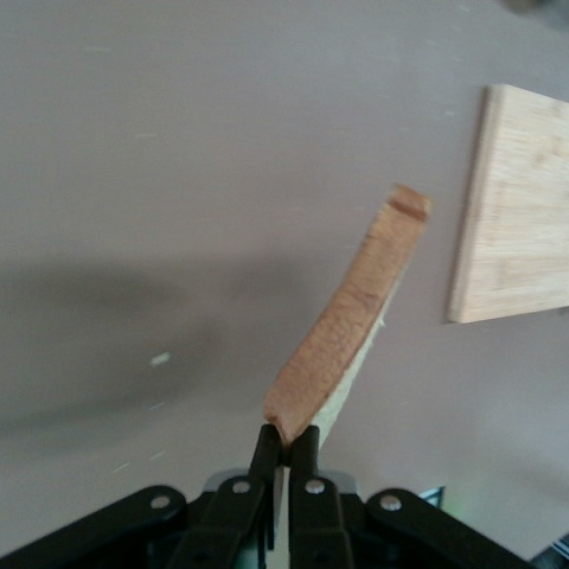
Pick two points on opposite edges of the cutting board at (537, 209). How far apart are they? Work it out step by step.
True size ≈ 23.4 cm
Edges: (518, 313), (558, 101)
Apparent size = √((558 − 518)² + (313 − 101)²) = 216 px
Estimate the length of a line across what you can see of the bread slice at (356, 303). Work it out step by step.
True size ≈ 9.9 cm
Edges: (282, 441), (416, 193)
Apparent size = √((416 − 282)² + (441 − 193)²) = 282 px
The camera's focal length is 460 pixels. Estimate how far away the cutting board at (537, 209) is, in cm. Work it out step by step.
Depth = focal length × true size ÷ apparent size = 460 × 23.4 ÷ 216 = 49.8 cm
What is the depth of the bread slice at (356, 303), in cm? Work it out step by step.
Depth = focal length × true size ÷ apparent size = 460 × 9.9 ÷ 282 = 16.1 cm
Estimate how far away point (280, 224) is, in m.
0.349
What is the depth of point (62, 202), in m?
0.265
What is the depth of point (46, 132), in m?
0.252
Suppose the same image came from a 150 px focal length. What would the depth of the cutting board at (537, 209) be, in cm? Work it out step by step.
Depth = focal length × true size ÷ apparent size = 150 × 23.4 ÷ 216 = 16.2 cm
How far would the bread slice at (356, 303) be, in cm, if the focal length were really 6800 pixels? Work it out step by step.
Depth = focal length × true size ÷ apparent size = 6800 × 9.9 ÷ 282 = 238.7 cm
